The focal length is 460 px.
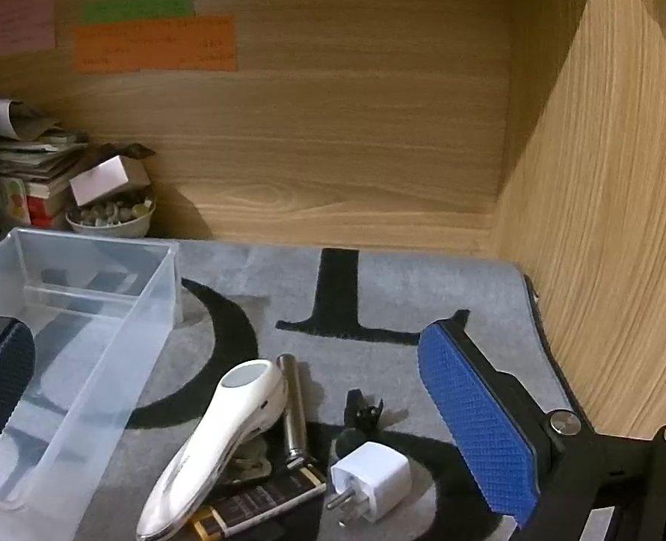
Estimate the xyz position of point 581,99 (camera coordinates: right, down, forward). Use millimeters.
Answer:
(211, -126, 321)

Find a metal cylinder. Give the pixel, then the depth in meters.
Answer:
(294, 408), 0.304 meters

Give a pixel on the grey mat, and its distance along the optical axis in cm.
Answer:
(424,300), 44.6 cm

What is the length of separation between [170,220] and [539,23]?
490mm

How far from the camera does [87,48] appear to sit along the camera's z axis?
45.3 centimetres

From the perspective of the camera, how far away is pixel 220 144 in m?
0.516

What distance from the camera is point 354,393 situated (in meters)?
0.322

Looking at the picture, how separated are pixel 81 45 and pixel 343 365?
0.472 meters

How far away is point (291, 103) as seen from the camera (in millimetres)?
493

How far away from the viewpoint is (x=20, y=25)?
1.408 feet

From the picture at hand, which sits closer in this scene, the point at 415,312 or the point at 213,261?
the point at 415,312

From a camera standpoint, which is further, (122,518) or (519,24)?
(519,24)

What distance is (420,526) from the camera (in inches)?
9.35

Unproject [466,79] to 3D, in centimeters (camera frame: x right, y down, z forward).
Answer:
(16.0, -20.5, 47.7)

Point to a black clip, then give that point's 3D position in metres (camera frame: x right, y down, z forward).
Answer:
[362,412], at (0.023, 0.095, 0.302)

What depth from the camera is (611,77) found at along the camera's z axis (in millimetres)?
271

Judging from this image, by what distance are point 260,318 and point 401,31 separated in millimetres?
335

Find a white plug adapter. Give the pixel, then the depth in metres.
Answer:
(369, 479), 0.231 metres

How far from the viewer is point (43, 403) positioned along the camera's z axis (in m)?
0.277

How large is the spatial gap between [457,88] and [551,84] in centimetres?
13.3

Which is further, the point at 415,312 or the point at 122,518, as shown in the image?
the point at 415,312
